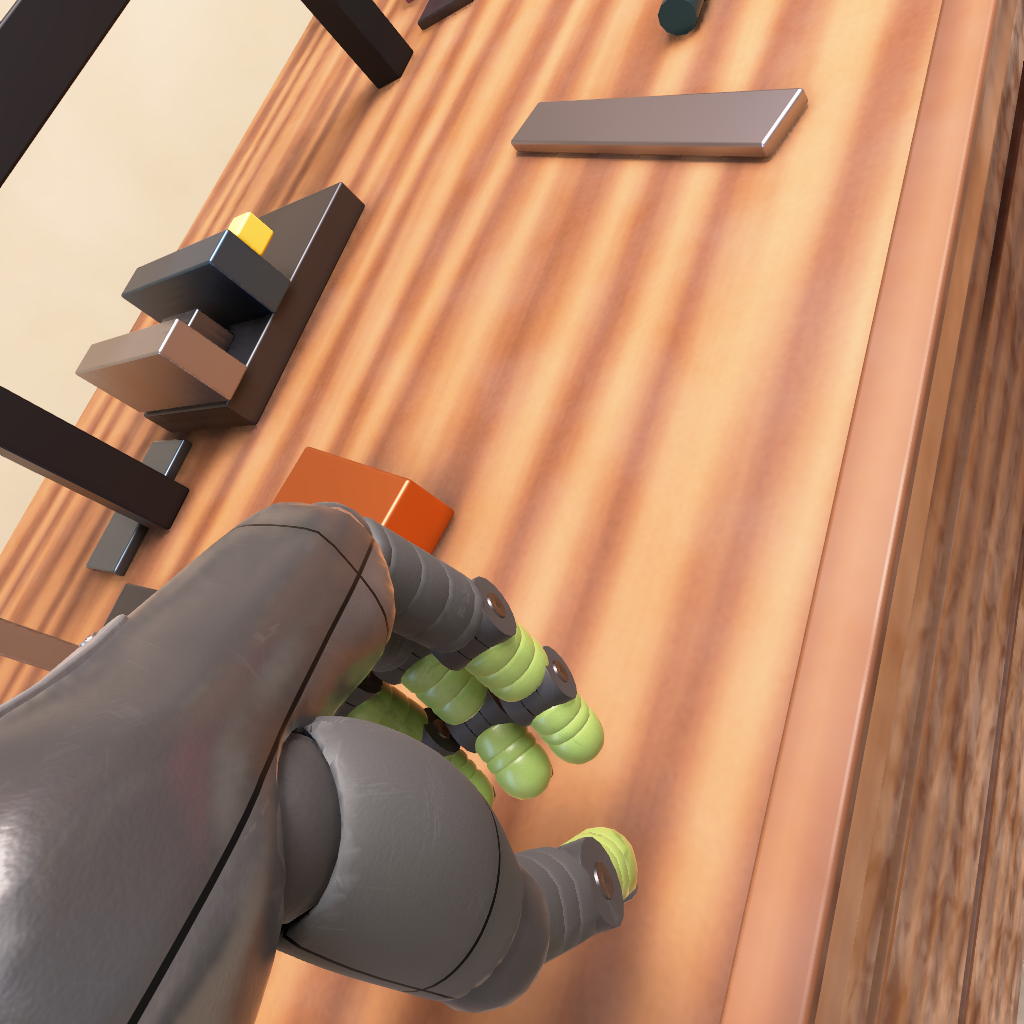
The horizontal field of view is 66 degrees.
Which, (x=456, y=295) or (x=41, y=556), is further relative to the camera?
(x=41, y=556)

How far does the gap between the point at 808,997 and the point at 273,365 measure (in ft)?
1.442

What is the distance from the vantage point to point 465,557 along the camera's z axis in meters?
0.322

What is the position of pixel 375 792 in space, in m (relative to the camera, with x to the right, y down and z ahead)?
(-0.016, 0.034, 0.095)

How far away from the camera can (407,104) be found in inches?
23.42

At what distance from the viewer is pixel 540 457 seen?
322mm

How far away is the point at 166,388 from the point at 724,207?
13.82 inches

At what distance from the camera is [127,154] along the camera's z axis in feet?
3.715

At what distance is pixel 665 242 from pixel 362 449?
7.05 inches

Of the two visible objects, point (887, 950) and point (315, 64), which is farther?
point (315, 64)

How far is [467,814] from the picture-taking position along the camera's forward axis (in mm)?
106

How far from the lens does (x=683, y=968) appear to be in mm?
200

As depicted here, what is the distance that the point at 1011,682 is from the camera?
58.1 cm

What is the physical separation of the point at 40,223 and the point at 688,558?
112.3 centimetres

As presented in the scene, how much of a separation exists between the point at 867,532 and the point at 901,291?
8.5cm

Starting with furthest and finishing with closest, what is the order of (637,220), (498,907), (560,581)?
(637,220)
(560,581)
(498,907)

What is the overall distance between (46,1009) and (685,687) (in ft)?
0.644

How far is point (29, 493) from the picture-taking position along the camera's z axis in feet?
3.451

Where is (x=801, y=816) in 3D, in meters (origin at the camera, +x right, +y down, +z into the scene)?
(0.072, 0.076, 0.198)

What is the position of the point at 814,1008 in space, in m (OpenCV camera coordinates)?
(0.069, 0.113, 0.181)

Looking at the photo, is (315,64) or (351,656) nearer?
(351,656)

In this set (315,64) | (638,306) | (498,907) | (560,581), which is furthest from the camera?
(315,64)

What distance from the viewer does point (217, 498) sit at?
1.584ft
